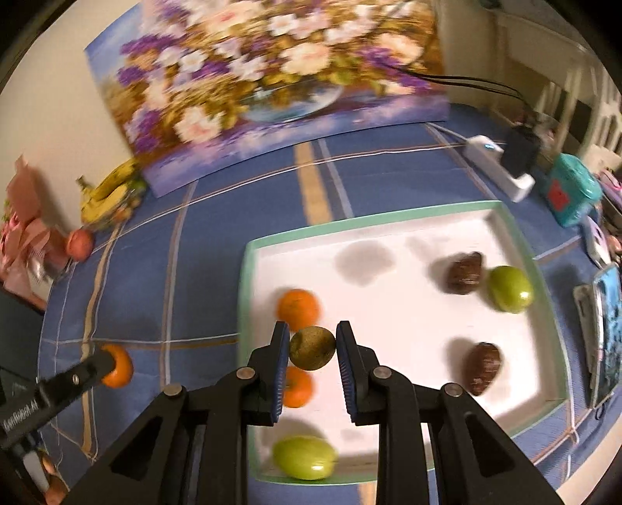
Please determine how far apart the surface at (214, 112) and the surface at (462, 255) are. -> 39.9 cm
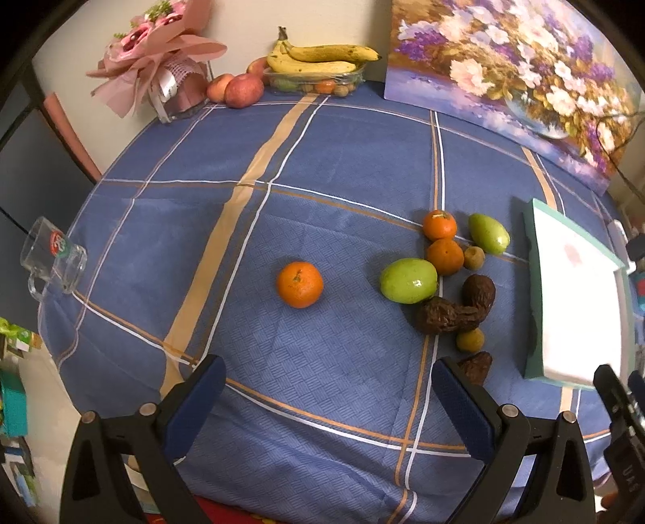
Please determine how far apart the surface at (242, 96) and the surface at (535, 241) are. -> 49.7 cm
